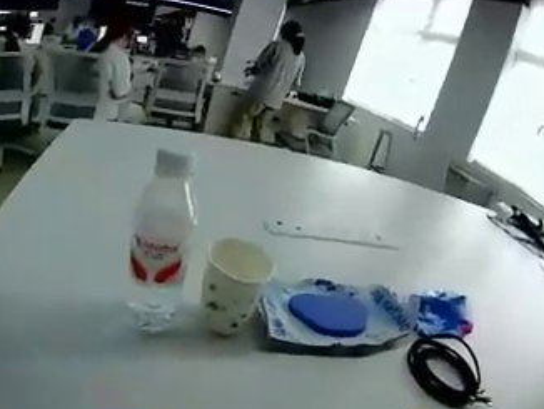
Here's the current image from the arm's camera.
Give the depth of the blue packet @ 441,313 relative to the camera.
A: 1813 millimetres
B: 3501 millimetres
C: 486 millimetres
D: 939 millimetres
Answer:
C
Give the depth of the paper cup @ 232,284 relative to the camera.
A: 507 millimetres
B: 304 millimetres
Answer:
B
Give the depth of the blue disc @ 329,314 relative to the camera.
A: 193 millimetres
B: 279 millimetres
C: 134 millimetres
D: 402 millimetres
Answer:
D
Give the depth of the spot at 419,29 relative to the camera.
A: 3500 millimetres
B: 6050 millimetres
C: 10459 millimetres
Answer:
A
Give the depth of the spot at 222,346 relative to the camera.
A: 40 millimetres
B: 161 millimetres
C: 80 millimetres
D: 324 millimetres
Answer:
D
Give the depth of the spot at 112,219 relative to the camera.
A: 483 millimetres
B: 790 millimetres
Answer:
A
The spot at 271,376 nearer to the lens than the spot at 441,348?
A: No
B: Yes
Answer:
B
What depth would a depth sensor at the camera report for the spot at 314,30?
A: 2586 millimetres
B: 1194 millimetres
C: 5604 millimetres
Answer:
C
